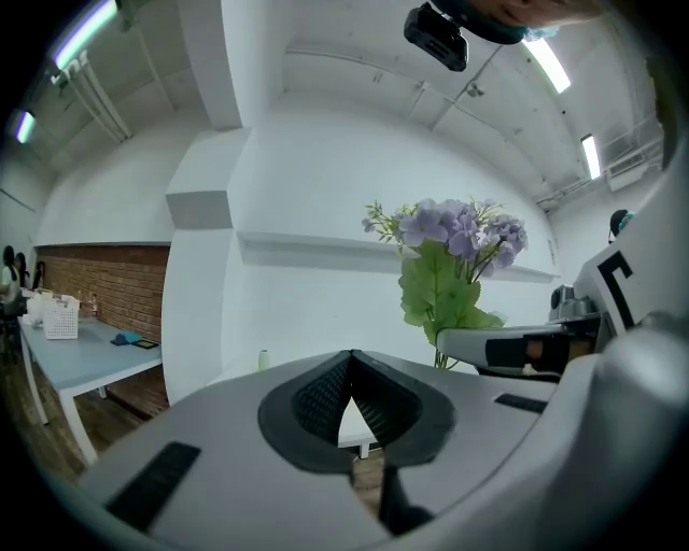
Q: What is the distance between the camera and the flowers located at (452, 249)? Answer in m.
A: 0.138
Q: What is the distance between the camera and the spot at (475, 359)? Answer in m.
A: 0.103
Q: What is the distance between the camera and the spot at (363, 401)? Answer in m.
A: 0.087
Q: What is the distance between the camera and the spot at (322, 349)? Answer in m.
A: 0.384
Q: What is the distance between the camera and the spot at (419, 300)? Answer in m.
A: 0.150
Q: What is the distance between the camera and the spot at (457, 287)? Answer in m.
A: 0.139
